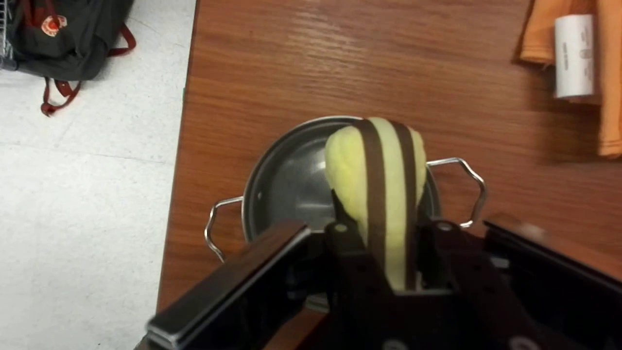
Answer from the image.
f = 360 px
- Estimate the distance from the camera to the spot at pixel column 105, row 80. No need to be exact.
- About 105 cm
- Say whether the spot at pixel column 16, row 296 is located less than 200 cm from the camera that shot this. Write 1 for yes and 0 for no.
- 1
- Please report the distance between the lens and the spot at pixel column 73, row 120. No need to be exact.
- About 107 cm
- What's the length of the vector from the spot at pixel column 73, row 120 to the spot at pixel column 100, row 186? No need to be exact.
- About 21 cm
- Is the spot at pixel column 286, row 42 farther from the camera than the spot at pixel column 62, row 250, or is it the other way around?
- The spot at pixel column 62, row 250
